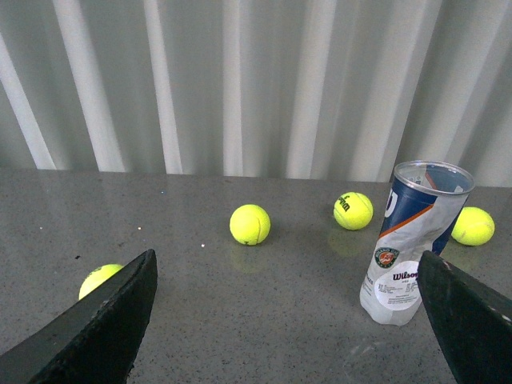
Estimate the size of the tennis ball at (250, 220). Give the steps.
Actual size ≈ 6.6 cm
Endpoints: (250, 204), (250, 245)
Size in pixels = 245 - 204 = 41 px
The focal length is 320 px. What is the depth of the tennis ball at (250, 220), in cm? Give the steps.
Depth = focal length × actual size / size in pixels = 320 × 6.6 / 41 = 51.5 cm
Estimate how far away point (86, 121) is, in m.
0.684
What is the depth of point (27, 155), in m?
0.745
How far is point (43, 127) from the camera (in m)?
0.683
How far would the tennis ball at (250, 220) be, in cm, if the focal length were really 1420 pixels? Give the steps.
Depth = focal length × actual size / size in pixels = 1420 × 6.6 / 41 = 228.6 cm
